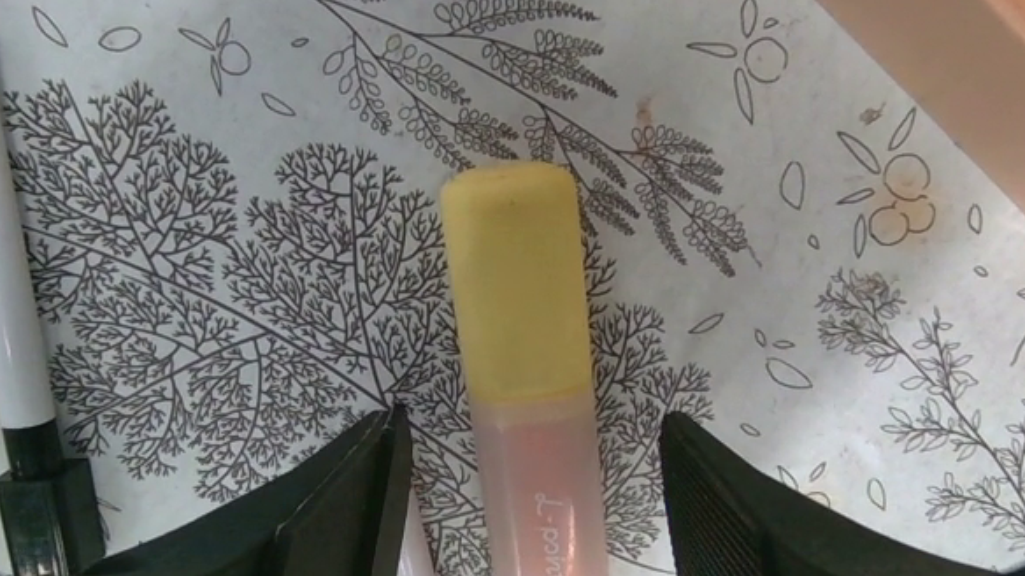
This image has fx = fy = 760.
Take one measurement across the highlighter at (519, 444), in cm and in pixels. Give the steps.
Physical size ≈ 2.3 cm
Edges: (477, 450), (597, 434)
Apparent size = √((597 − 477)² + (450 − 434)²) = 121 px
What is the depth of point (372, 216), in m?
0.144
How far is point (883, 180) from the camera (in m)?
0.147
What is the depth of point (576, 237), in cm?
13.1
